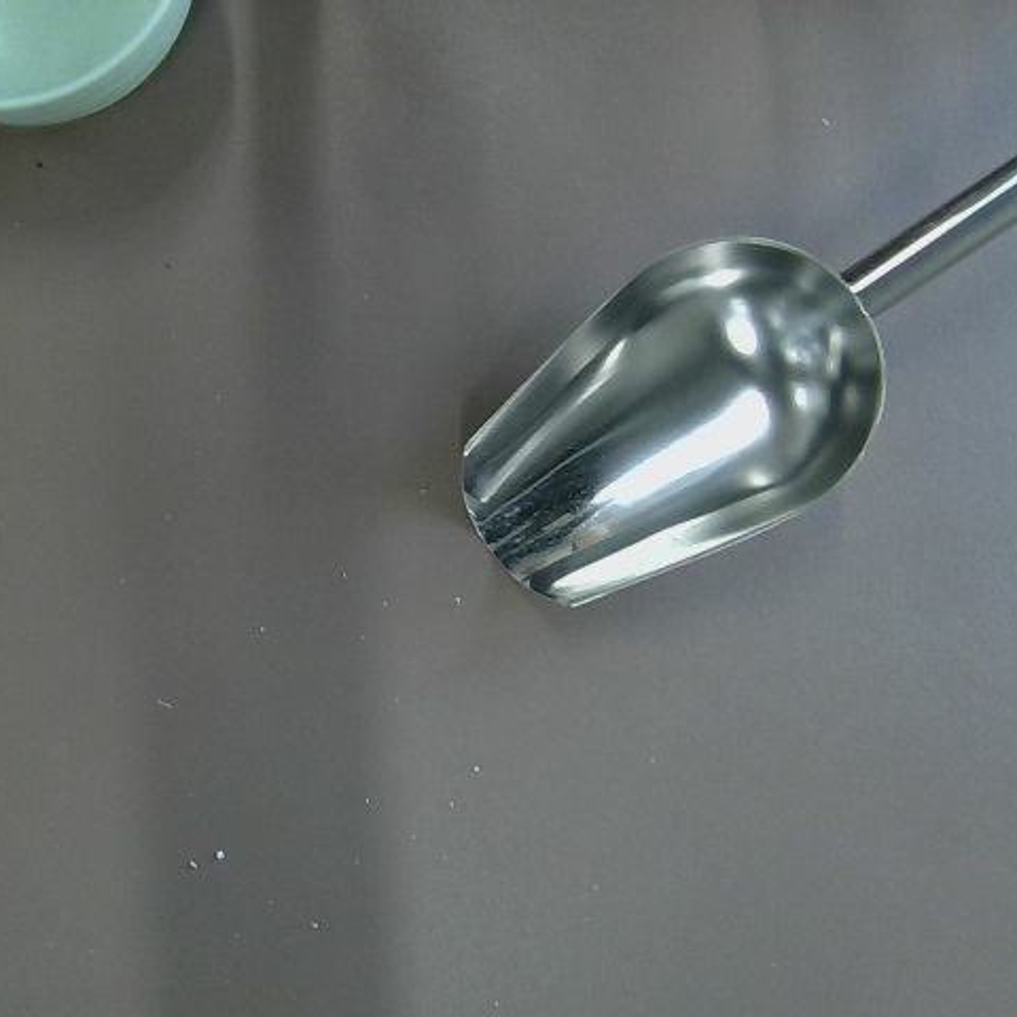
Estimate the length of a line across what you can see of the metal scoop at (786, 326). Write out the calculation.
Real size ≈ 8.4 cm
Edges: (745, 238), (852, 464)
Size in the image = √((852 - 745)² + (464 - 238)²) = 250 px
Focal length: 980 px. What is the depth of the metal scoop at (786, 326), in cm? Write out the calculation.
Distance from the camera = focal length × real size / size in the image = 980 × 8.4 / 250 = 32.9 cm
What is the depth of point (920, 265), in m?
0.32
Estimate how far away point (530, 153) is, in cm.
37.1
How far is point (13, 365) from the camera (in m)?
0.38
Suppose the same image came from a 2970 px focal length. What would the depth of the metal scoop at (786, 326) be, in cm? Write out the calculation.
Distance from the camera = focal length × real size / size in the image = 2970 × 8.4 / 250 = 99.8 cm
